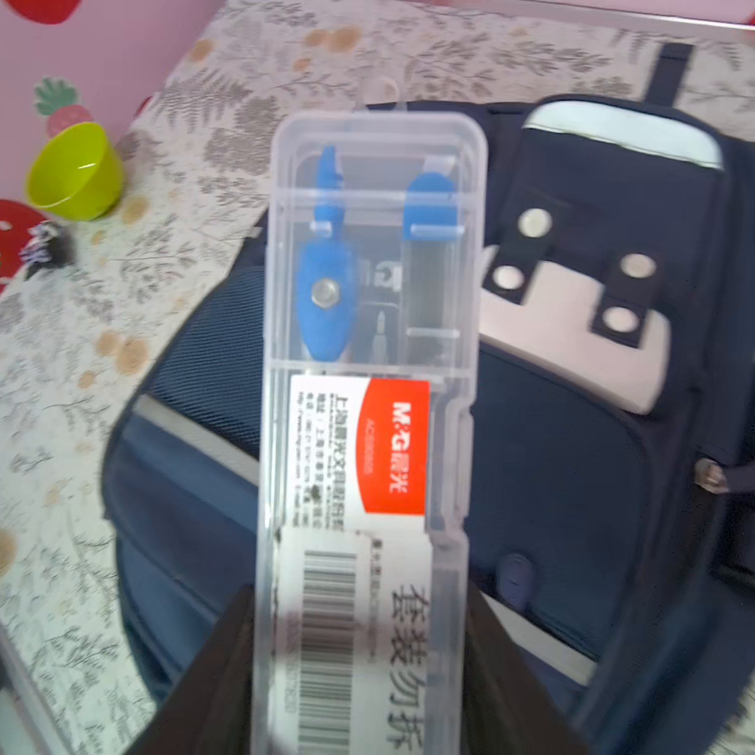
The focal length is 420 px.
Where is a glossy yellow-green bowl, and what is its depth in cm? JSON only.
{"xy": [73, 171], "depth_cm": 50.9}
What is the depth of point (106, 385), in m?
0.420
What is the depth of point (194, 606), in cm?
18.4
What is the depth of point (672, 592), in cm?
18.0
